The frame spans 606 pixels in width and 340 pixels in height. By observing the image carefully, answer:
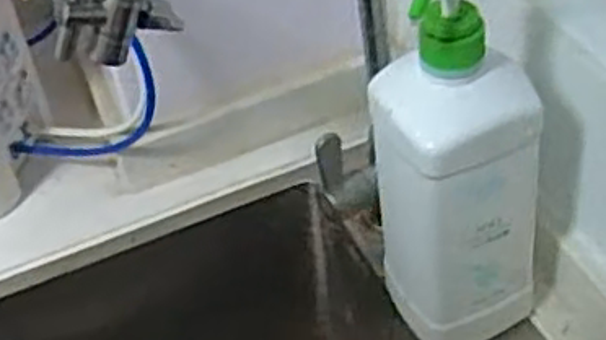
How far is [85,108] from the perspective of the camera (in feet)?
2.914

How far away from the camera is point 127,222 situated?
0.755 metres

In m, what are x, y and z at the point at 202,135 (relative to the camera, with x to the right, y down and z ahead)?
(-0.080, -0.028, 0.772)

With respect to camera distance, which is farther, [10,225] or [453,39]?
[10,225]

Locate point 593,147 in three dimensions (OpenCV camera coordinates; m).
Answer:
(0.174, -0.014, 0.569)

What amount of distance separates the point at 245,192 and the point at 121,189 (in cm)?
9.9

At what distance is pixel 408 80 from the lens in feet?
1.735

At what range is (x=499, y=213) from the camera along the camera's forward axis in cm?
54.7

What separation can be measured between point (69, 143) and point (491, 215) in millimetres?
369

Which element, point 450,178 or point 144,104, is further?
point 144,104

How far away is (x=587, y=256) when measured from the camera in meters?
0.606

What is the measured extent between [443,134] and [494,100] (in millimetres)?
32

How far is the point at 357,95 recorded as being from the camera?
30.78 inches

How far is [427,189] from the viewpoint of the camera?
0.516 m

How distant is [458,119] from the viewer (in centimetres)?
50.2

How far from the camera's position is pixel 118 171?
761 mm

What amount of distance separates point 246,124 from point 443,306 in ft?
0.871

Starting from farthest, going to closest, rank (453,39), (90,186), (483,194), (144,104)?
1. (90,186)
2. (144,104)
3. (483,194)
4. (453,39)

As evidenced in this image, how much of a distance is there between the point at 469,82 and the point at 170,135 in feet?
1.040

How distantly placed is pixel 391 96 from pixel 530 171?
9.0cm

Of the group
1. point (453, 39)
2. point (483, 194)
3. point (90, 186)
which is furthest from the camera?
point (90, 186)

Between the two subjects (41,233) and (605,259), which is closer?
(605,259)

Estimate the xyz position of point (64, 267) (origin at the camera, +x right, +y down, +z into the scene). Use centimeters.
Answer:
(-18.5, 7.6, 75.8)
